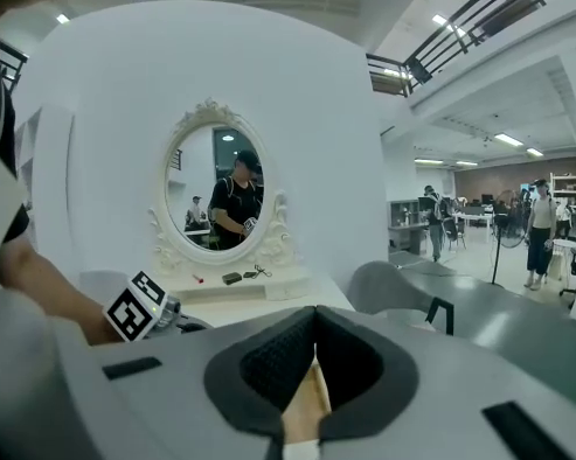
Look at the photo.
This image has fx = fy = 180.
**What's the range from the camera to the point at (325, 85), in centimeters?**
70.4 centimeters

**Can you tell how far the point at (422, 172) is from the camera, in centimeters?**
406.4 centimeters

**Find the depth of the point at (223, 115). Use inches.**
26.4 inches

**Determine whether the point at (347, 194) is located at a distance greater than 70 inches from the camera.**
no

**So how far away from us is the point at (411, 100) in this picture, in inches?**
78.7 inches

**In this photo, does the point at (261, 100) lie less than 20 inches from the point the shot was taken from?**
no

